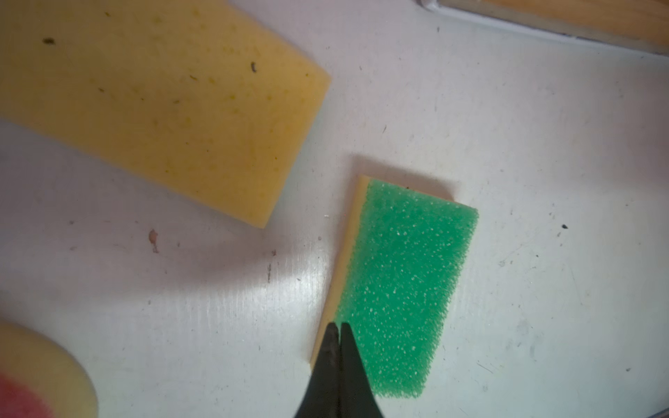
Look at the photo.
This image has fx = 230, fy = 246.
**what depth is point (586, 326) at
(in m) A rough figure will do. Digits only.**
0.21

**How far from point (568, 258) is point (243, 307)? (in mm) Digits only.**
241

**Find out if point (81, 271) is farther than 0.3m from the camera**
no

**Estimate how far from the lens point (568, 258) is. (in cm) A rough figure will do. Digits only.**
18

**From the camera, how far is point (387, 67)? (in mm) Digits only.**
123

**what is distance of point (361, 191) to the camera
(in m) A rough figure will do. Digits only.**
0.13

